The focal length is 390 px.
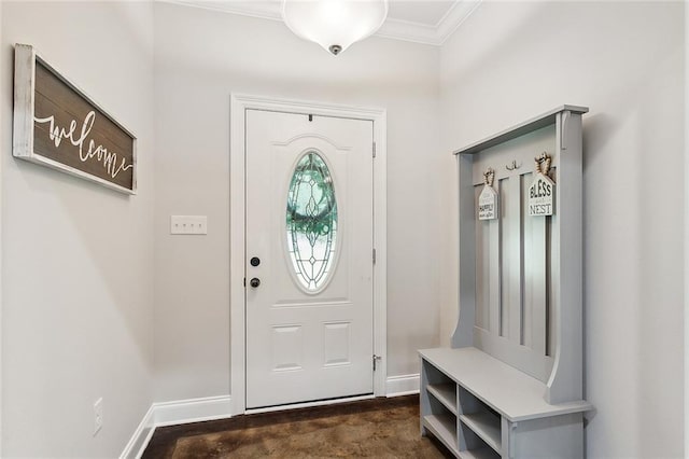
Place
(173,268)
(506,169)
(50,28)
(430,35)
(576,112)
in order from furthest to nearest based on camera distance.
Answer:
(430,35), (173,268), (506,169), (576,112), (50,28)

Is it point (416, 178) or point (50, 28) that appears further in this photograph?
point (416, 178)

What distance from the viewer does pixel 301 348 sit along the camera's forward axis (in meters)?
2.65

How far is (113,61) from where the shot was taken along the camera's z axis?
176 cm

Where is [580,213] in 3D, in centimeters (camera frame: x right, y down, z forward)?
(99, -7, 162)

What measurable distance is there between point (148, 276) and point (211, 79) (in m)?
1.30

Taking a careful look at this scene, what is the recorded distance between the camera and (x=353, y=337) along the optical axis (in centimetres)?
275

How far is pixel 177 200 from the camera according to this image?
243 cm

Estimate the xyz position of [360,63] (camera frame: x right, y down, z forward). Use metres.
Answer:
(0.11, -1.19, 2.76)

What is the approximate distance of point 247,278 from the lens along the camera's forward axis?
8.35 feet

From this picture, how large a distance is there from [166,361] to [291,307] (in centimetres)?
84

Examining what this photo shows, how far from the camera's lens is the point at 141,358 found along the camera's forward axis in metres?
2.18

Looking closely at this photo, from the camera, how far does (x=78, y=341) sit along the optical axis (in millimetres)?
1416

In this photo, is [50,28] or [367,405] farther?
[367,405]

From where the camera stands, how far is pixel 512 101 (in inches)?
85.4

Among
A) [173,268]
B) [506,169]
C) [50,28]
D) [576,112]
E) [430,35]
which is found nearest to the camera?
[50,28]

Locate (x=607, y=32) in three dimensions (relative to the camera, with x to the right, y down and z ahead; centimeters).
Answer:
(109, -82, 160)

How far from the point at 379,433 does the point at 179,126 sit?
2249 mm

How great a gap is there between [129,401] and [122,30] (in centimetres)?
184

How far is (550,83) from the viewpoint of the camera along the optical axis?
1905 mm

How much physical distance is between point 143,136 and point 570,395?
2496mm

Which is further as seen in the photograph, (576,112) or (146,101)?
(146,101)

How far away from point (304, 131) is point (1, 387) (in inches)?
81.2
